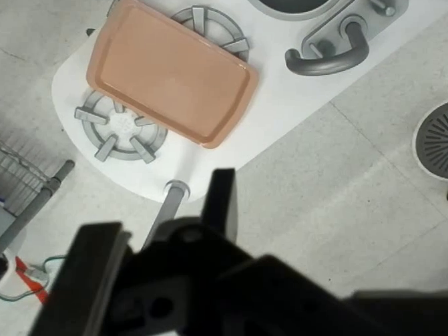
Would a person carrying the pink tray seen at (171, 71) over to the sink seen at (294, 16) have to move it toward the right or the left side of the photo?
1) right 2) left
1) right
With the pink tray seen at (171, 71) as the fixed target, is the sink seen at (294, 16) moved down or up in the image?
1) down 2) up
1) down
